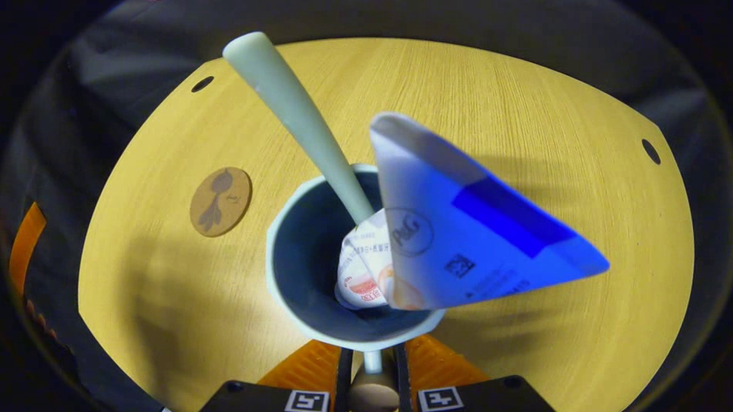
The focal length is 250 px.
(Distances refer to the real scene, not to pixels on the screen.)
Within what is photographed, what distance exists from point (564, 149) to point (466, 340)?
0.875 feet

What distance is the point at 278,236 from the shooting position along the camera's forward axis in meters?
0.097

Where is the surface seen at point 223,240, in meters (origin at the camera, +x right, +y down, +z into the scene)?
(-0.148, 0.038, 0.223)

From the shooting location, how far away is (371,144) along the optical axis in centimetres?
24.8

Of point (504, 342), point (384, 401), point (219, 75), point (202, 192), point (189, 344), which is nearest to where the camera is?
point (384, 401)

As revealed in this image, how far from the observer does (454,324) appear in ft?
0.543

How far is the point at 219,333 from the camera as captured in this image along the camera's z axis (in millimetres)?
182

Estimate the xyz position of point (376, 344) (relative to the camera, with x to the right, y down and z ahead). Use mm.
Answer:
(4, 60, 80)

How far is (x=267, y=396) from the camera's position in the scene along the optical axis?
58 mm

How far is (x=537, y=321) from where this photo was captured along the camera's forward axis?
0.154 meters

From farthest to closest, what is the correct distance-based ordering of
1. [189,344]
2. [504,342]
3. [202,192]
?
[202,192], [189,344], [504,342]

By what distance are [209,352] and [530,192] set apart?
1.244 ft

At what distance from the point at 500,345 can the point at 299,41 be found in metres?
0.606

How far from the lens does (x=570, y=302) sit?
6.04 inches

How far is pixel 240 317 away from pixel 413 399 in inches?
7.42

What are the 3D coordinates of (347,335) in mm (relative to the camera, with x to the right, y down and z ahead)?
(-8, 60, 88)

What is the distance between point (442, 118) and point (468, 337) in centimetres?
25.1

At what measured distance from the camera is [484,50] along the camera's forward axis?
1.033ft

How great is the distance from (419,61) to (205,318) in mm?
467

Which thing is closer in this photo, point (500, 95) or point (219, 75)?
point (500, 95)

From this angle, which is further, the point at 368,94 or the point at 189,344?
the point at 368,94

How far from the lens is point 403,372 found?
0.081 m
